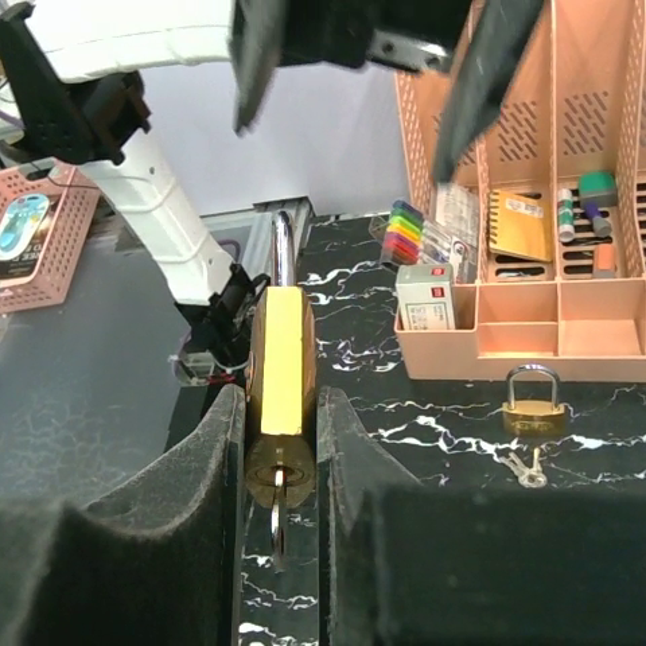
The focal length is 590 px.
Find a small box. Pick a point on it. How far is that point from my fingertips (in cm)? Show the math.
Where the fingertips would meet: at (287, 398), depth ≈ 14.9 cm
Small box: at (423, 279), depth ≈ 59.0 cm
Ahead = object depth - fingertip depth = 59.0 - 14.9 = 44.1 cm
Right of the fingertips ≈ 11.3 cm
Down from the fingertips ≈ -6.8 cm
Straight-line distance = sqrt(ahead^2 + right^2 + down^2) = sqrt(44.1^2 + 11.3^2 + (-6.8)^2) = 46.0 cm
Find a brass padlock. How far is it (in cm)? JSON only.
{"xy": [533, 417], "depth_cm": 56.1}
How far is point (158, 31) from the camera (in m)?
0.38
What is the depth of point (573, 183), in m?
0.77
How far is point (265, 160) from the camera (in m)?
0.90
